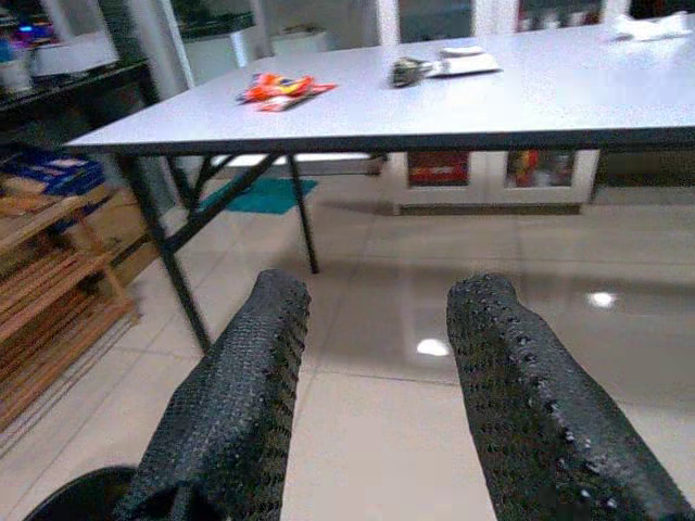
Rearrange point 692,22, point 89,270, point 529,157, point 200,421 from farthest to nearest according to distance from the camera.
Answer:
point 529,157 → point 89,270 → point 692,22 → point 200,421

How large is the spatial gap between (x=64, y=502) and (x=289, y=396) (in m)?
0.807

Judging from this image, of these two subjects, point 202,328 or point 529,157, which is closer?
point 202,328

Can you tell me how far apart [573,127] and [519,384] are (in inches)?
18.59

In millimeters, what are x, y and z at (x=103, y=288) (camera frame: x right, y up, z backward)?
(-784, -105, -1437)

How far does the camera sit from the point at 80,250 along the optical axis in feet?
4.428

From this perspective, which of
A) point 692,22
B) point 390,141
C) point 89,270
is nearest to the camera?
point 390,141

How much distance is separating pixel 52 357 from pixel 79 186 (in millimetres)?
526

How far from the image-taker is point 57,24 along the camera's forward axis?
4.504 feet

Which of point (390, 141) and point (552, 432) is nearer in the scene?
point (552, 432)

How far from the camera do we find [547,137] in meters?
0.469

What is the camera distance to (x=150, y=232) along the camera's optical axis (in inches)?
32.18

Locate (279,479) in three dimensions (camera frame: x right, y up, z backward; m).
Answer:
(-0.010, -0.036, -0.071)

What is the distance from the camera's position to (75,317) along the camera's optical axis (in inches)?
53.37

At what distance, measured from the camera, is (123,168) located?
755 millimetres

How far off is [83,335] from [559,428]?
149.7cm

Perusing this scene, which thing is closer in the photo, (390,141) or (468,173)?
(390,141)

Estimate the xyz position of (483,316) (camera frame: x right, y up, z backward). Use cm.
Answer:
(2.7, -1.2, -8.6)

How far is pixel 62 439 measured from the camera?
3.445 ft

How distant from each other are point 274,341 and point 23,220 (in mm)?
1279

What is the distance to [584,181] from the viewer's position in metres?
1.464

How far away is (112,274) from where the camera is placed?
1263 mm
